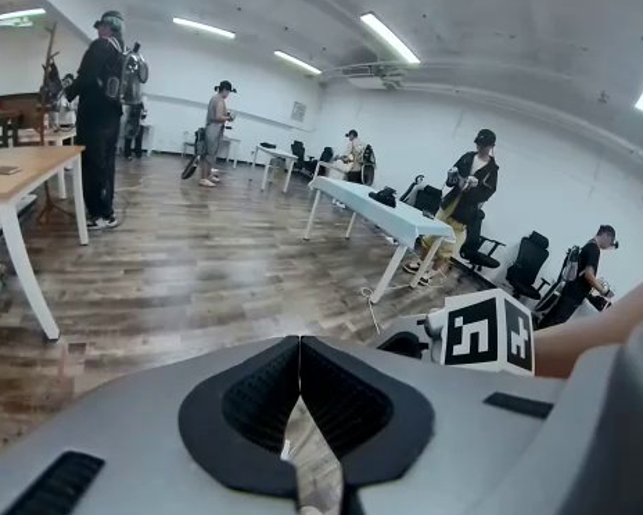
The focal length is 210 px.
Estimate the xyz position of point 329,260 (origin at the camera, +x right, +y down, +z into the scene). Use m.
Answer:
(0.081, 0.030, 2.206)

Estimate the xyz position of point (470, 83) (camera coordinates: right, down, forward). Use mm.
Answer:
(2738, -2931, 2593)

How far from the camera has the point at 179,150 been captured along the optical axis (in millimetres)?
4193

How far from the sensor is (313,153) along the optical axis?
5869 mm

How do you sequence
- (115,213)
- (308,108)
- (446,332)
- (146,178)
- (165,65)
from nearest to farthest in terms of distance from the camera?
1. (446,332)
2. (115,213)
3. (146,178)
4. (165,65)
5. (308,108)

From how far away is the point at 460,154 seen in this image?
3159 mm

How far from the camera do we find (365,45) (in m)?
2.746

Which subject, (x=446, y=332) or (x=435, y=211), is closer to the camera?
(x=446, y=332)

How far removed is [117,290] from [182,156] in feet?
16.118

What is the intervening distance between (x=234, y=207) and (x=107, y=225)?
1540mm

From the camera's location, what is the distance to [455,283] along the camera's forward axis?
8.912 feet

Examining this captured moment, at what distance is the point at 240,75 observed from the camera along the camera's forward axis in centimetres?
391.4

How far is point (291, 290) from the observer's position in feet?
5.231

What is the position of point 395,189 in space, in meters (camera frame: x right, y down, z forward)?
(1.577, -1.397, 4.175)

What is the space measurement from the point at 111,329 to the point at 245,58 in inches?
244.42

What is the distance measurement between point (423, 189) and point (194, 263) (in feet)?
12.615

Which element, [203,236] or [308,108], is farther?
[308,108]

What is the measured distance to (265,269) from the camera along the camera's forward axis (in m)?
1.697

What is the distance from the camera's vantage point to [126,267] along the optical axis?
1099mm

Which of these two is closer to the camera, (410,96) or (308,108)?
(410,96)

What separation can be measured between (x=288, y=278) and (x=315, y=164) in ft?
14.727

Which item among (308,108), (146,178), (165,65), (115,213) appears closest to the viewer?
(115,213)

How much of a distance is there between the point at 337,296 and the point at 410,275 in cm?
124.4
